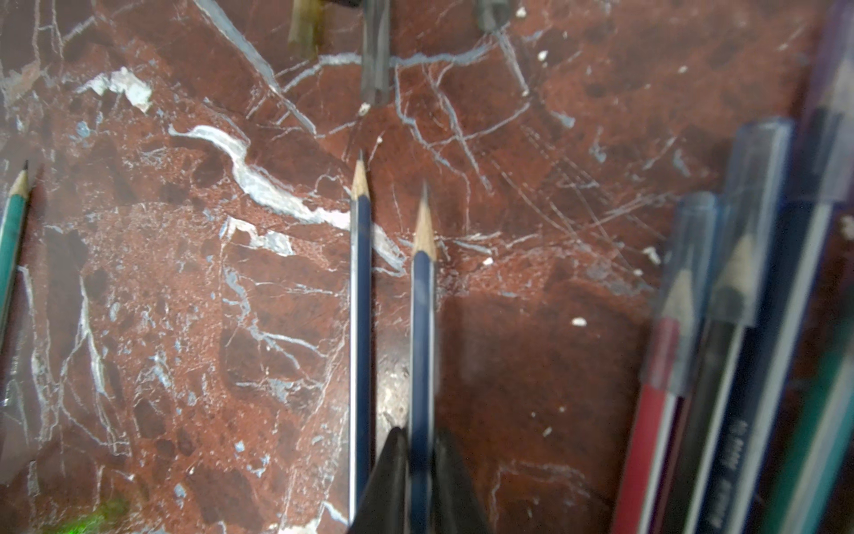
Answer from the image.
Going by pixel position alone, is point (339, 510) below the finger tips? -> Yes.
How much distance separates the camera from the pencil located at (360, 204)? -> 10.1 cm.
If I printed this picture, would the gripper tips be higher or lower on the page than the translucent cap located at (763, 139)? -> Lower.
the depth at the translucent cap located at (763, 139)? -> 7.2 cm.
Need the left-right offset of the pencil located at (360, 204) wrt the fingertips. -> Left by 2.0 cm.
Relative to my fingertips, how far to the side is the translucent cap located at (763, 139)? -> Right by 8.2 cm.
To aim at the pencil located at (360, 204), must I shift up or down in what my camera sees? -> Up.
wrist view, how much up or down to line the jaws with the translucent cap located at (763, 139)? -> Up by 8.2 cm.
